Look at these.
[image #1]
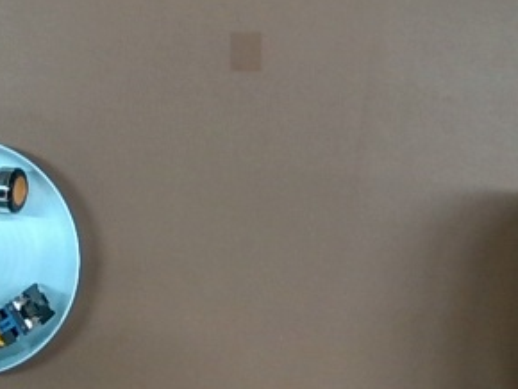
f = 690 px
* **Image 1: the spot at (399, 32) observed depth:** 52.7 cm
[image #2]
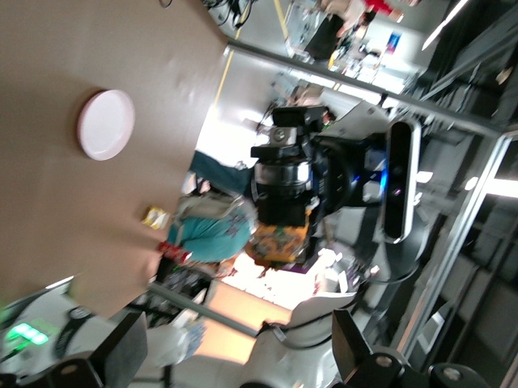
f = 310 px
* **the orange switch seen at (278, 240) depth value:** 30.7 cm
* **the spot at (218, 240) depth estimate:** 208.2 cm
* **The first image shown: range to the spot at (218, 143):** 52.9 cm
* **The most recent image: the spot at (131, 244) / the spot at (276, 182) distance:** 109.7 cm
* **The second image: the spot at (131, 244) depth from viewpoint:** 122.6 cm
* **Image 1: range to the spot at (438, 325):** 53.5 cm
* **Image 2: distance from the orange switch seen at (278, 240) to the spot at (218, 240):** 181.7 cm
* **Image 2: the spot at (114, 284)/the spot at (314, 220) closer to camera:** The spot at (314, 220)
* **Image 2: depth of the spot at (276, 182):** 28.4 cm
